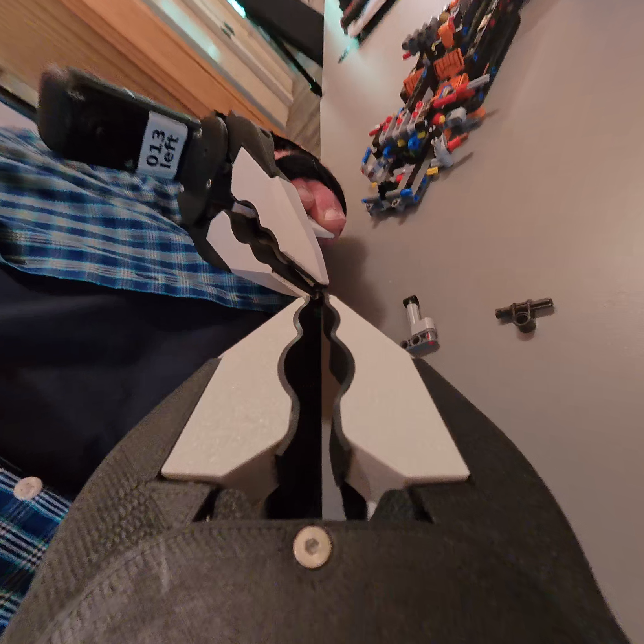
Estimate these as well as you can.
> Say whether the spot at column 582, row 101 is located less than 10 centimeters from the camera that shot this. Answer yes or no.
no
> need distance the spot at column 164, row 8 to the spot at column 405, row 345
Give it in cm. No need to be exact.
516 centimeters
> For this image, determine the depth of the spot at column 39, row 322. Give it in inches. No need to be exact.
8 inches
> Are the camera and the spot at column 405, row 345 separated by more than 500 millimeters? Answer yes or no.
no
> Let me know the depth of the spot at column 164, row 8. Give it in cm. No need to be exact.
356 centimeters
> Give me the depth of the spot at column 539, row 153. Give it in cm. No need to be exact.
19 centimeters
